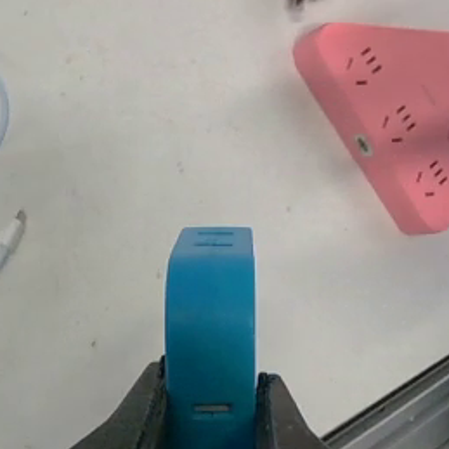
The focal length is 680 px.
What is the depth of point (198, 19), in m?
0.388
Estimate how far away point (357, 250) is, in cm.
44.4
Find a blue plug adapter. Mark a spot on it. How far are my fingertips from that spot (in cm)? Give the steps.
Where the fingertips would meet: at (223, 385), depth: about 14.9 cm
Blue plug adapter: at (210, 378), depth: about 12.2 cm
Ahead = object depth - fingertip depth = 12.2 - 14.9 = -2.7 cm
Right of the fingertips: about -0.1 cm
Down from the fingertips: about -0.4 cm
Straight-line distance = sqrt(ahead^2 + right^2 + down^2) = sqrt((-2.7)^2 + (-0.1)^2 + (-0.4)^2) = 2.7 cm
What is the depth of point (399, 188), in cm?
43.1
